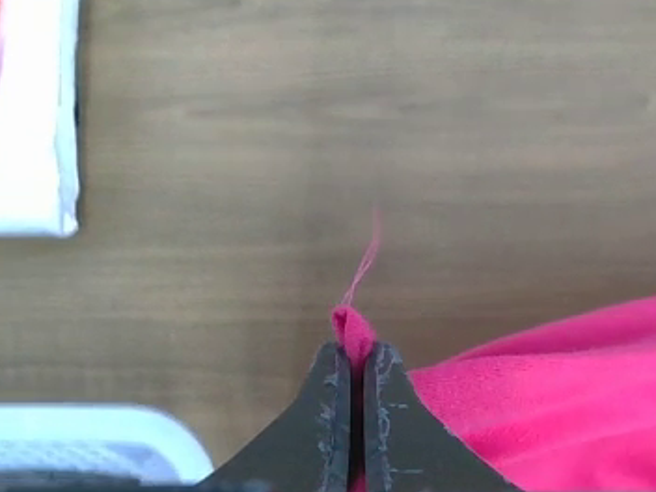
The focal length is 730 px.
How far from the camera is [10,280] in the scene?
1.359 ft

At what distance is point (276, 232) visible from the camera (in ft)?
1.348

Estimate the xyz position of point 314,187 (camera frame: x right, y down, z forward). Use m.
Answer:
(-0.008, -0.034, 0.415)

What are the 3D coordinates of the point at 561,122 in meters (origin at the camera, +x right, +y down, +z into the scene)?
(0.135, -0.072, 0.414)

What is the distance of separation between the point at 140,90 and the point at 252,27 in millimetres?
76

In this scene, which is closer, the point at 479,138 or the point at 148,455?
the point at 148,455

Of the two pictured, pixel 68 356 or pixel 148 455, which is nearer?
pixel 148 455

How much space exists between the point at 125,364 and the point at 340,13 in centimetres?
23.9

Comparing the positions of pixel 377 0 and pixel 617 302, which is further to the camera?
pixel 377 0

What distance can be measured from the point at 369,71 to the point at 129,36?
5.75 inches

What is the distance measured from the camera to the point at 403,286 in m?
0.399

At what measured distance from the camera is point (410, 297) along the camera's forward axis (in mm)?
397

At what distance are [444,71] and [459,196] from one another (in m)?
0.077

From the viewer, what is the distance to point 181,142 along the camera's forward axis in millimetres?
427

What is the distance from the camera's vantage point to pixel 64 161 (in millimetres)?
391

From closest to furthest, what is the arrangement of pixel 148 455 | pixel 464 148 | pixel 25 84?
pixel 148 455 < pixel 25 84 < pixel 464 148

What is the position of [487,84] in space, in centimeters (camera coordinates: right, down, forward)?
(9.3, -9.5, 42.2)

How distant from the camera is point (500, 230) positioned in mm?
402

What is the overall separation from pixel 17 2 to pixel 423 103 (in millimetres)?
223

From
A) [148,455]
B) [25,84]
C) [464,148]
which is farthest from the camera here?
[464,148]

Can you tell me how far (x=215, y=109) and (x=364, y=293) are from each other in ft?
0.458

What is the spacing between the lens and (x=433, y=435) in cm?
9.3

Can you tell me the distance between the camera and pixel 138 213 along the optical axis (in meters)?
0.418
